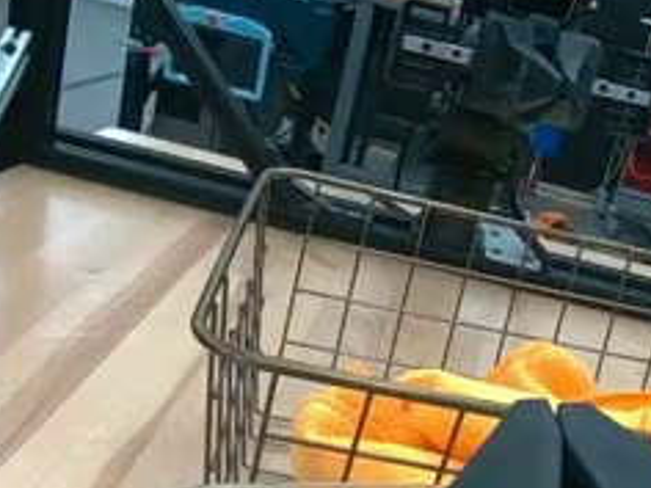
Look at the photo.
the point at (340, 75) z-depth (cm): 283.3
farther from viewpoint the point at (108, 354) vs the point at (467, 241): point at (467, 241)
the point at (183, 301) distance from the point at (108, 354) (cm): 8.7
